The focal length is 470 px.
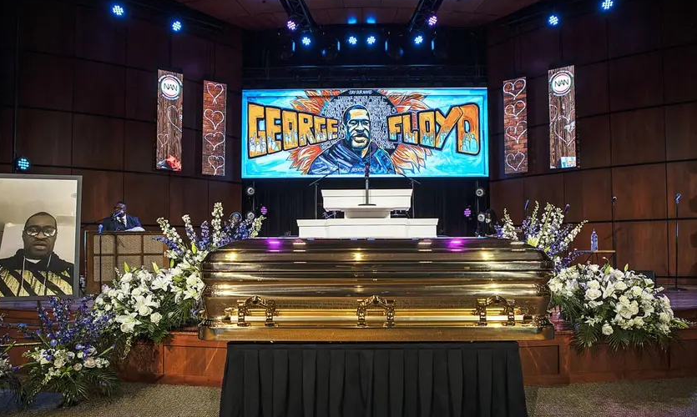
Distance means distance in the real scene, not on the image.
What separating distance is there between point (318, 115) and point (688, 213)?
22.8 feet

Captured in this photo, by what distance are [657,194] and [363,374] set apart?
25.0 ft

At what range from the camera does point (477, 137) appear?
994cm

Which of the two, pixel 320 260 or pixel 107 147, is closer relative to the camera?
pixel 320 260

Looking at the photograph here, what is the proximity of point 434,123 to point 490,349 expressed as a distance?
8281 mm

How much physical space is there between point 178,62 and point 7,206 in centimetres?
601

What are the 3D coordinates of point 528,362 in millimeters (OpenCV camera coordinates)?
(1174, 1002, 3062)

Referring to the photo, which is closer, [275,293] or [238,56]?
[275,293]

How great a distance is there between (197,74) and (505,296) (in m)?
9.11

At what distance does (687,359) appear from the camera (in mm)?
3193

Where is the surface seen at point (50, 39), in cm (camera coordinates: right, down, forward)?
(-505, -287, 817)

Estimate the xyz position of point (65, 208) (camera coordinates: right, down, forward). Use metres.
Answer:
(-2.57, 0.00, 4.38)

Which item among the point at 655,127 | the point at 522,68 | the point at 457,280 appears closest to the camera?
the point at 457,280

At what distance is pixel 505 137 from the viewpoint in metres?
9.62

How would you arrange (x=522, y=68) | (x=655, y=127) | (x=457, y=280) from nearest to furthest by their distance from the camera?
1. (x=457, y=280)
2. (x=655, y=127)
3. (x=522, y=68)

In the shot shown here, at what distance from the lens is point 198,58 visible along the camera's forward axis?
31.8 ft

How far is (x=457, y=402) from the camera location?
221 centimetres

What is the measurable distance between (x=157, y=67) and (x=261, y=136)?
7.77 feet

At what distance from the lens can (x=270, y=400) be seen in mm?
2268

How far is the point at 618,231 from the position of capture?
26.9 feet

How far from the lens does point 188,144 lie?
9439mm

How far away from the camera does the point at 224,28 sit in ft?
33.2
